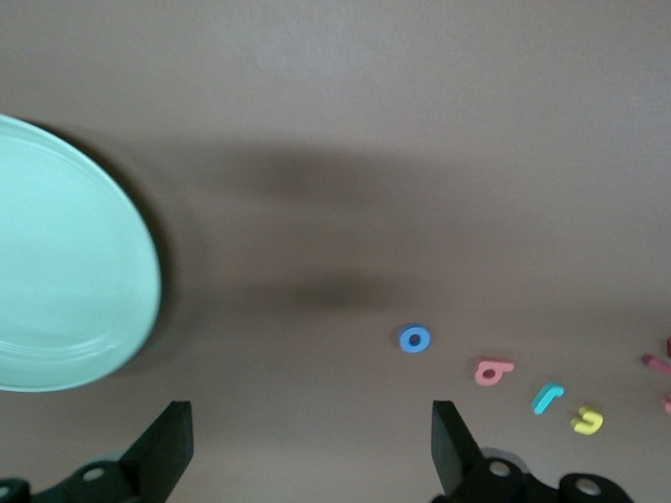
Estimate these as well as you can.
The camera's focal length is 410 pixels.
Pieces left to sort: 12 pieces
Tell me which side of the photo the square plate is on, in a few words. The plate is round, on the left.
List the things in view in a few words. Plate, small colourful letter-like pieces, black gripper fingers
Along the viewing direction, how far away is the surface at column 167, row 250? ~301 millimetres
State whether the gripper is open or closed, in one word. Open
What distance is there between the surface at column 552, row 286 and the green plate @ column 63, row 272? ~382 millimetres
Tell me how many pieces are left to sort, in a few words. 12 pieces
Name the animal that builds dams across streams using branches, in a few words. The beaver
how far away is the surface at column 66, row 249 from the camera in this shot ~290 millimetres
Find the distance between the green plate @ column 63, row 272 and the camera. ~296 millimetres
